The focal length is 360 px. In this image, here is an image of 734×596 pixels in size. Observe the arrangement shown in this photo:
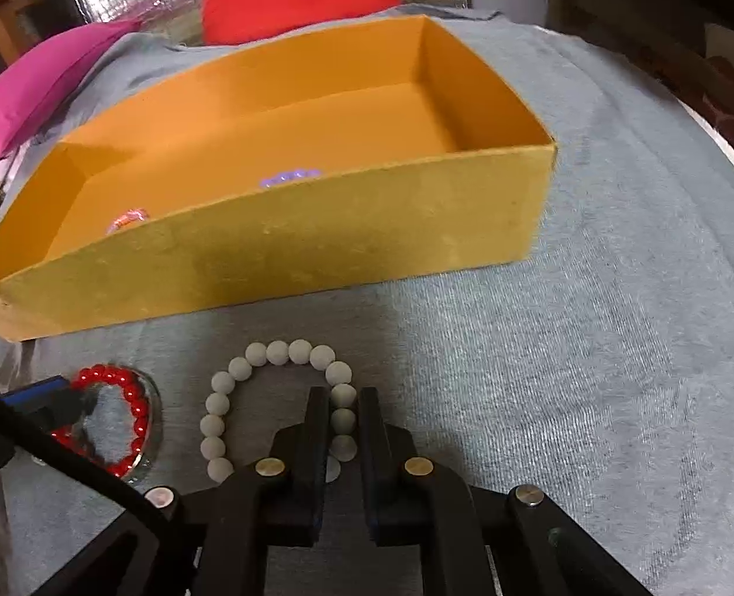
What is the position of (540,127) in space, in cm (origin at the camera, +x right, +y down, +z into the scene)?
(6.3, -6.0, 10.7)

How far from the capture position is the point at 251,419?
131 mm

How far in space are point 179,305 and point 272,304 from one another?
47mm

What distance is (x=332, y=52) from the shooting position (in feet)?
0.750

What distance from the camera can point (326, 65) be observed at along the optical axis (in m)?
0.238

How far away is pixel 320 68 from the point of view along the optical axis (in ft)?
0.786

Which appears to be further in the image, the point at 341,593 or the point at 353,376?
the point at 353,376

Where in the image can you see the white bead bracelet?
(274, 352)

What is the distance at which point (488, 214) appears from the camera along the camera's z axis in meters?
0.124

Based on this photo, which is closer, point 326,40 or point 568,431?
point 568,431

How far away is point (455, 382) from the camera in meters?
0.130

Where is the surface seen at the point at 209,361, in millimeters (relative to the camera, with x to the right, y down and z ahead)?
(-69, 28, 147)

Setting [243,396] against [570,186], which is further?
[570,186]

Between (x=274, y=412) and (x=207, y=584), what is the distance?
0.302 feet

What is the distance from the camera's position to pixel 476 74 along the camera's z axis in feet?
0.510

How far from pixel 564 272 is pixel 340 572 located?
0.155 m

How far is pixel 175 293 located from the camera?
0.147 meters

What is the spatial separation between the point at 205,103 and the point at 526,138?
0.255 meters
